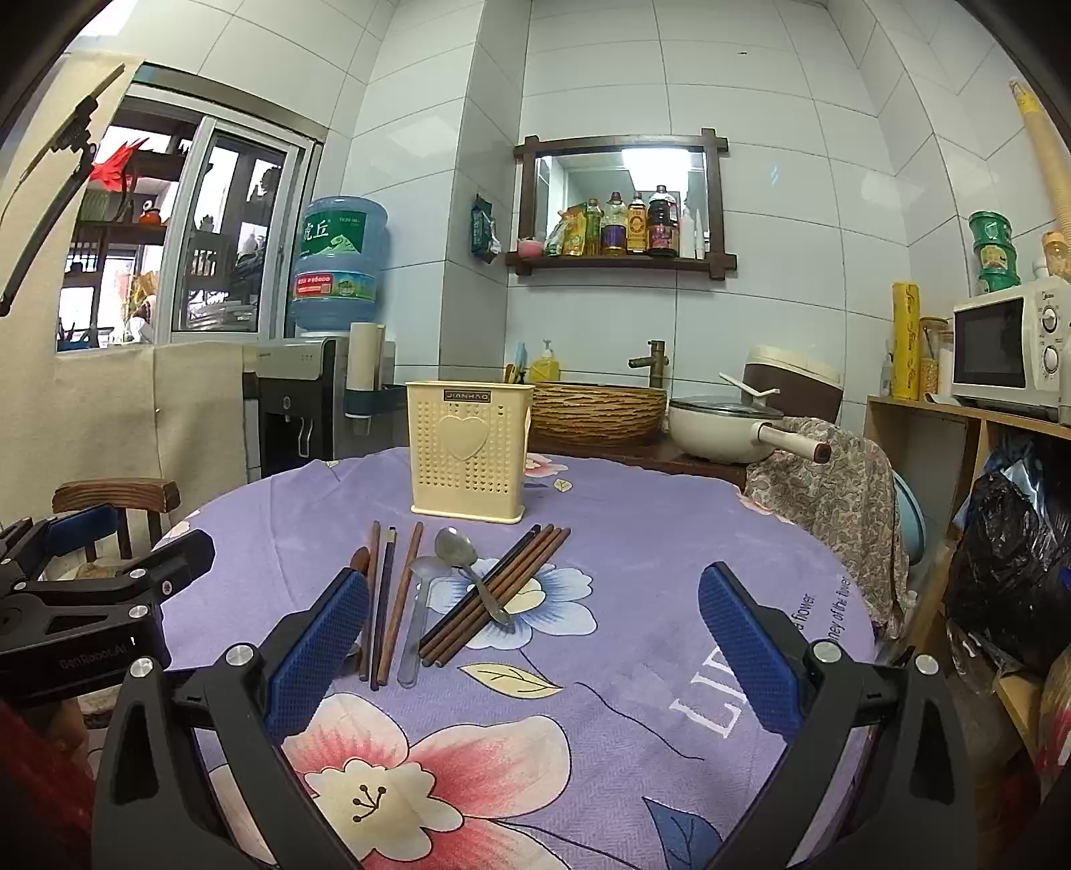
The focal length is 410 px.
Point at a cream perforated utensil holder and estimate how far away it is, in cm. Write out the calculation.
Pixel: (466, 430)
Endpoints: (410, 447), (525, 454)
Apparent span = sqrt((525 - 410)^2 + (454 - 447)^2) = 115 px
Physical span ≈ 13.4 cm
Depth = focal length * physical span / apparent span = 410 * 13.4 / 115 = 47.8 cm
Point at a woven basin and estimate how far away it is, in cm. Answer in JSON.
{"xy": [567, 412], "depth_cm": 95.1}
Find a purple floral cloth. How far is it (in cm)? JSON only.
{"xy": [589, 735], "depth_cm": 16.3}
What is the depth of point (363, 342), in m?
0.901
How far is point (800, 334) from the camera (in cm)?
107.9
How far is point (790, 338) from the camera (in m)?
1.095
